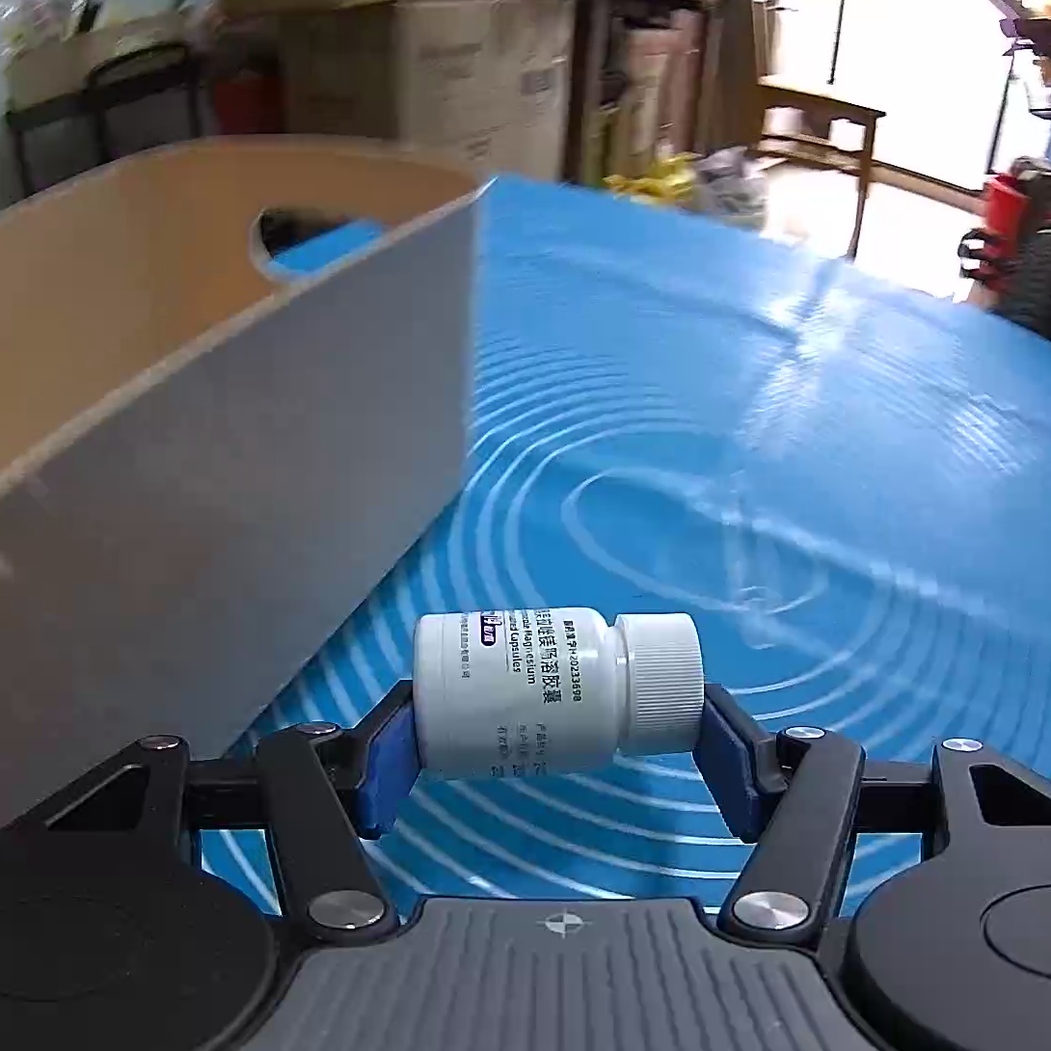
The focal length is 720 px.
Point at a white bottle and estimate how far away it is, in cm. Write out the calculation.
Pixel: (510, 691)
Endpoints: (413, 698), (702, 685)
Apparent span = √((702 − 413)² + (698 − 685)²) = 289 px
Actual span ≈ 5.0 cm
Depth = focal length × actual span / apparent span = 720 × 5.0 / 289 = 12.5 cm
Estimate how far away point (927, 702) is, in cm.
20.2
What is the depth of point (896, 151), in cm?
239.7
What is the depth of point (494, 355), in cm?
33.9
